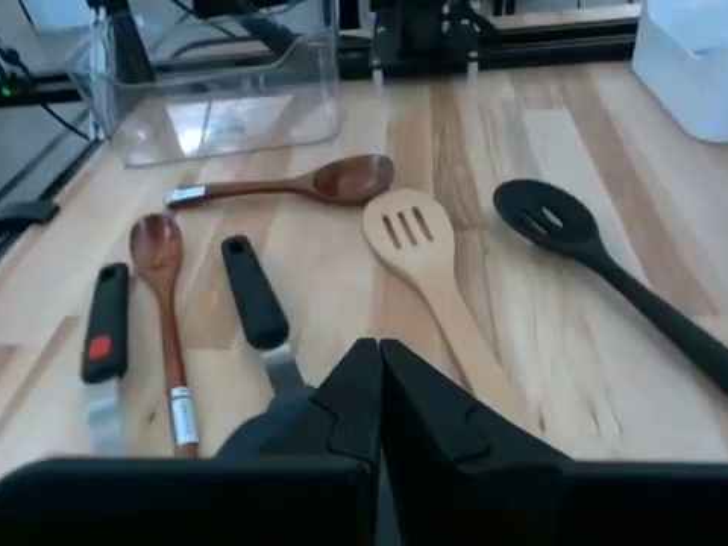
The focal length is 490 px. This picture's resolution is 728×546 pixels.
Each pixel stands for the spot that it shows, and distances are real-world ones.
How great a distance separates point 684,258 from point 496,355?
0.15 m

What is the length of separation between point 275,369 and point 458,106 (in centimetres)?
37.2

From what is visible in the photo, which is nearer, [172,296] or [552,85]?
[172,296]

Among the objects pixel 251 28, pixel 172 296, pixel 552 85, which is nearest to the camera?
pixel 172 296

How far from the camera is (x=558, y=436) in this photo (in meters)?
0.25

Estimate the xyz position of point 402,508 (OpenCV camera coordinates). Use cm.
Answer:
(0.6, 3.9, 8.1)

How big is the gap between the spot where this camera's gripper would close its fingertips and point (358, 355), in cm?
1.8

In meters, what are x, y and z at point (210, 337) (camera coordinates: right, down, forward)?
(-0.101, 0.042, 0.319)

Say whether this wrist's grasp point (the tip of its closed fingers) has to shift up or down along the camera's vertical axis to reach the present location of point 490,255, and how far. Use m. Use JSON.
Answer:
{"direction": "up", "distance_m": 0.031}

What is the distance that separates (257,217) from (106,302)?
139 mm

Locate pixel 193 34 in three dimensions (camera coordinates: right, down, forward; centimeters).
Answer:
(-23.2, -32.4, 65.5)

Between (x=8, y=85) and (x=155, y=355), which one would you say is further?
(x=8, y=85)

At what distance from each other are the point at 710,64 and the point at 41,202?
0.59 metres

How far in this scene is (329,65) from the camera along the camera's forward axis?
44.1 centimetres

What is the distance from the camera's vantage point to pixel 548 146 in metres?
0.45

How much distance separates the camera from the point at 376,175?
16.21 inches

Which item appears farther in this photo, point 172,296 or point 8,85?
point 8,85

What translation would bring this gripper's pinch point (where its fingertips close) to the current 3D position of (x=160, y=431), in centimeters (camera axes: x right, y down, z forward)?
(-11.8, 7.0, 16.1)

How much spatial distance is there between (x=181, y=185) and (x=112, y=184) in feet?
0.25

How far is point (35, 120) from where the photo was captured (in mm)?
2657

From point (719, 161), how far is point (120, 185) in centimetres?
52.3

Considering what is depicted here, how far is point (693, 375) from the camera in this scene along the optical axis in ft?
0.90

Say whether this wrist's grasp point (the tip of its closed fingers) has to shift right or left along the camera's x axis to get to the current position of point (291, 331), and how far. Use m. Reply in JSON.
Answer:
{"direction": "left", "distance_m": 0.050}

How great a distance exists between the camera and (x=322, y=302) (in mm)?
334

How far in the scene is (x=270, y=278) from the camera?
0.35 m

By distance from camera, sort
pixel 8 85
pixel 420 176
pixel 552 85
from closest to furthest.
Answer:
pixel 420 176
pixel 552 85
pixel 8 85

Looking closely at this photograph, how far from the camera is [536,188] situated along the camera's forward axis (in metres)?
0.38
